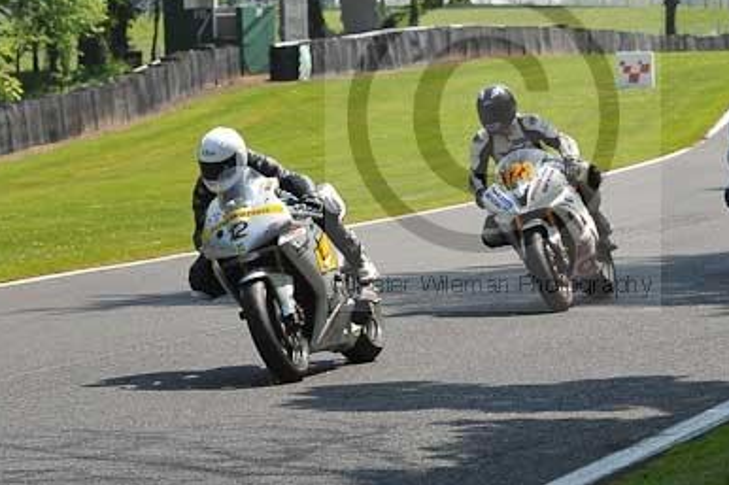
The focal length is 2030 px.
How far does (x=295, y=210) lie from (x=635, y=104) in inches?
1394

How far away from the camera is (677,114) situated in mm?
43731

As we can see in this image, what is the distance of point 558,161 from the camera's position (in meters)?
15.0

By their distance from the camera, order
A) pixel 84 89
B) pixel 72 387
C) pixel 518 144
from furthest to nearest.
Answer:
pixel 84 89 > pixel 518 144 > pixel 72 387

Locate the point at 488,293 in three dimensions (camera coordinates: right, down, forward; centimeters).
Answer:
(103, 42, 1684)

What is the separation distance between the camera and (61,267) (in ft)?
71.6

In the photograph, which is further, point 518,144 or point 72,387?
point 518,144

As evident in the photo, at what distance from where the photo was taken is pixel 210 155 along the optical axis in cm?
1211

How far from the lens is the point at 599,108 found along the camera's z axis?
47.5 metres

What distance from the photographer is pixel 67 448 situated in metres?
10.4

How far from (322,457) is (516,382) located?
2314 mm

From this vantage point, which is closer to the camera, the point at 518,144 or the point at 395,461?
the point at 395,461

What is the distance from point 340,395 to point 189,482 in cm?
245

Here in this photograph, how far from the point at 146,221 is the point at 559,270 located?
12915 millimetres

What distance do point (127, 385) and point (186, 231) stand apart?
1340 cm

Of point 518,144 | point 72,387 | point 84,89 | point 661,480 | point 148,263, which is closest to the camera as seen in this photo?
point 661,480

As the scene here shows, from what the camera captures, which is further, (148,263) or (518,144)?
(148,263)

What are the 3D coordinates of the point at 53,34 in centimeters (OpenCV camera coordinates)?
(-833, -559, 5490)

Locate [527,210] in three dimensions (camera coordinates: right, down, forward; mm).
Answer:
(1180, -231, 14633)

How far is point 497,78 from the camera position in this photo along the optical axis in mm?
54730

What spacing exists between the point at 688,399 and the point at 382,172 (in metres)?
24.1

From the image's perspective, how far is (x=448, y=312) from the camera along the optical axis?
1560cm

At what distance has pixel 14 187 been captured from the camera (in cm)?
3614
